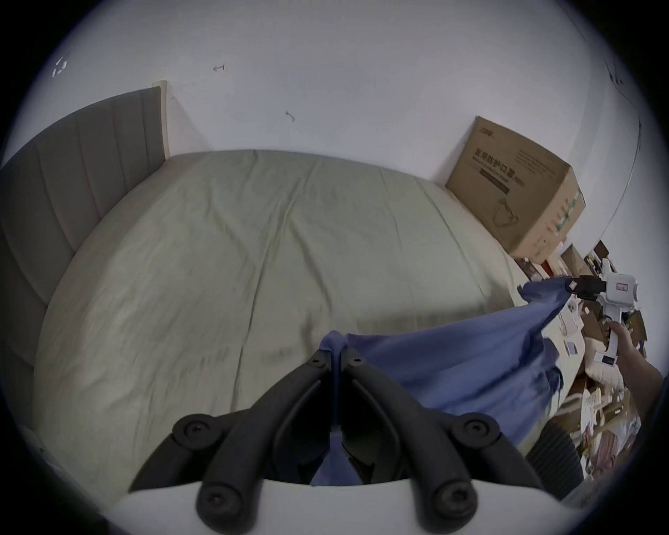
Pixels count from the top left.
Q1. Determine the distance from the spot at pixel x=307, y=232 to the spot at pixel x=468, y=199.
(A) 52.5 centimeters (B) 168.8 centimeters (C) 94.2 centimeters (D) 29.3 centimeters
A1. (C)

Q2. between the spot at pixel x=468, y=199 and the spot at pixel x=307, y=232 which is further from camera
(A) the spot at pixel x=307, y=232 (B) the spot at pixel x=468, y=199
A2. (B)

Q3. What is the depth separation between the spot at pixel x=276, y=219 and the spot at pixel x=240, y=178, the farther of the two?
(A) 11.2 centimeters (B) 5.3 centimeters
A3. (A)

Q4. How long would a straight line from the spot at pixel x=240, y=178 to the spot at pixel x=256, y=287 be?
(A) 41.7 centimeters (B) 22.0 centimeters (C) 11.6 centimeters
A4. (A)

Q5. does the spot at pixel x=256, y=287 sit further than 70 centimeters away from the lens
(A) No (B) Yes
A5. (A)

